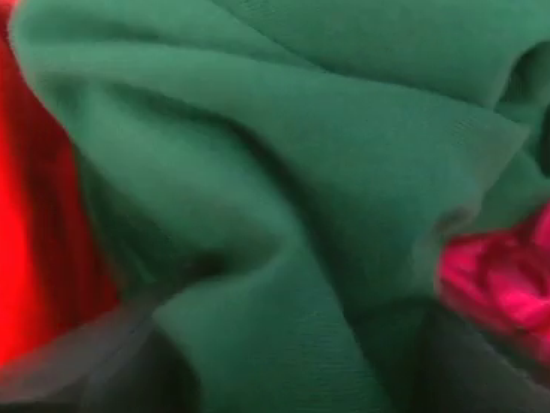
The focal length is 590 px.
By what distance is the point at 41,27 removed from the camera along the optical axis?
9.7cm

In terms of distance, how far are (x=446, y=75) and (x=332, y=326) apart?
45 mm

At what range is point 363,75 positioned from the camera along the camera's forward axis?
0.314 ft

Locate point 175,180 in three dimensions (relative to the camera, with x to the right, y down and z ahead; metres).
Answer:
(-0.016, -0.004, 0.096)

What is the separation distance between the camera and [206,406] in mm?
99

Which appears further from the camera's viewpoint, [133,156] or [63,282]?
[63,282]

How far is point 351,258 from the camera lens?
101 mm

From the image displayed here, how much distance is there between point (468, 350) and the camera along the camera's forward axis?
8.8 centimetres

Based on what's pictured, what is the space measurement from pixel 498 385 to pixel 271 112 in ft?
0.166

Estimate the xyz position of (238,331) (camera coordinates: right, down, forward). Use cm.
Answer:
(-0.6, 2.0, 9.4)

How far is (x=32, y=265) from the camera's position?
0.114 meters

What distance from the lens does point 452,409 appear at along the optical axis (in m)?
0.092

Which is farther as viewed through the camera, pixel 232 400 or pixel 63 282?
pixel 63 282

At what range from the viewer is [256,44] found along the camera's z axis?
9.3 centimetres

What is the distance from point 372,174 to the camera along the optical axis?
0.094 m

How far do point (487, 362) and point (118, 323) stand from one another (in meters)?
0.059

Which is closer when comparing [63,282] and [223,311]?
[223,311]

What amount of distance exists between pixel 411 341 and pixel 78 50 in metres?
0.077

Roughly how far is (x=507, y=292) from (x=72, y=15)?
158 mm

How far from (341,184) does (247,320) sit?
1.04 inches

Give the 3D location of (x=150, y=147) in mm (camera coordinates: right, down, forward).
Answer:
(-20, -10, 96)
